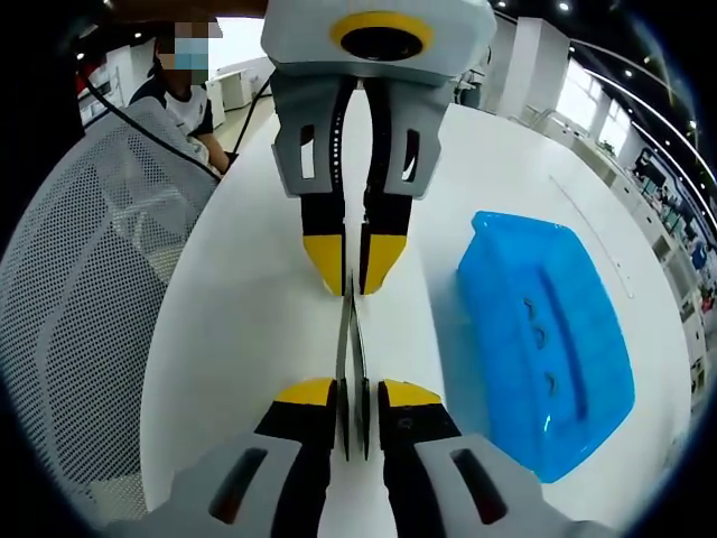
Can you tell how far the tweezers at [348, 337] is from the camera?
about 142 millimeters
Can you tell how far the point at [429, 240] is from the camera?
about 195 millimeters
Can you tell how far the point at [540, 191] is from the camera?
about 291 millimeters
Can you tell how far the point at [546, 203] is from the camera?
about 270 millimeters
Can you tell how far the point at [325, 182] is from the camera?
about 105 millimeters
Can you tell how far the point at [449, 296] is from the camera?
about 163 millimeters
